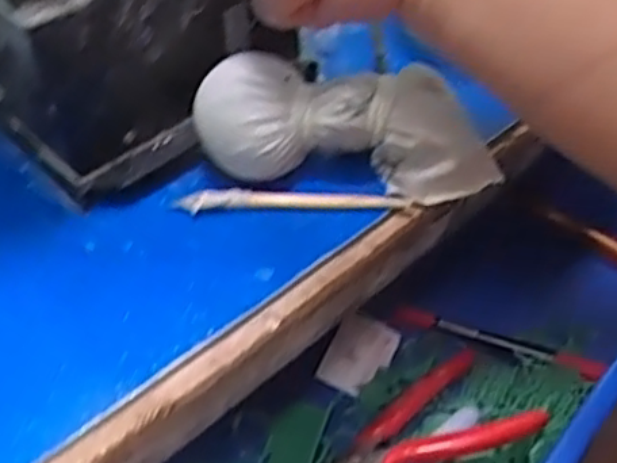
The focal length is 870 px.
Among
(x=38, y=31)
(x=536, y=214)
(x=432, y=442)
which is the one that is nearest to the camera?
(x=38, y=31)

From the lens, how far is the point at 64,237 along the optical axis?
42.6 cm

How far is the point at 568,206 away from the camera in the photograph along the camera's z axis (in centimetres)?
56.5

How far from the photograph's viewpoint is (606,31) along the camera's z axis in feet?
1.215

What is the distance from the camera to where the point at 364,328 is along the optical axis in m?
0.545

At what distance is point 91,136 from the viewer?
1.391 ft

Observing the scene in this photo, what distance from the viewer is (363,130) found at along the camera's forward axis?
42.2 centimetres

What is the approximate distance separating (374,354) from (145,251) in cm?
18.6

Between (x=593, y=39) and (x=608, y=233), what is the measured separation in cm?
22.8

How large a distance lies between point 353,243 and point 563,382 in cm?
18.0

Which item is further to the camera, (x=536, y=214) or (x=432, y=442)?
(x=536, y=214)

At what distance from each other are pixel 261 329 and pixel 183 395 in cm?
4.5

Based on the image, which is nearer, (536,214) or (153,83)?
(153,83)

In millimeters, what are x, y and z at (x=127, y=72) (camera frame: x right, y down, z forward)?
(-87, -77, 415)

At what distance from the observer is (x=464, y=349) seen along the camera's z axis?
0.530 meters

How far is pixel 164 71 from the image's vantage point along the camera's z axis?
426 millimetres

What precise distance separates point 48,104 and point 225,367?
14.9cm

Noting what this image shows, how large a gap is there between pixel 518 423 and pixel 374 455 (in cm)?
7.9

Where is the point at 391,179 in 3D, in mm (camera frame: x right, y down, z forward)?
(41, -26, 432)

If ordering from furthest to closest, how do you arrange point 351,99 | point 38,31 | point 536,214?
point 536,214, point 351,99, point 38,31

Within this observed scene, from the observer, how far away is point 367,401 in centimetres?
51.0

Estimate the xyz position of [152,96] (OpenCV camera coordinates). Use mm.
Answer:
(-78, -67, 431)

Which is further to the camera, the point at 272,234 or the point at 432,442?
the point at 432,442
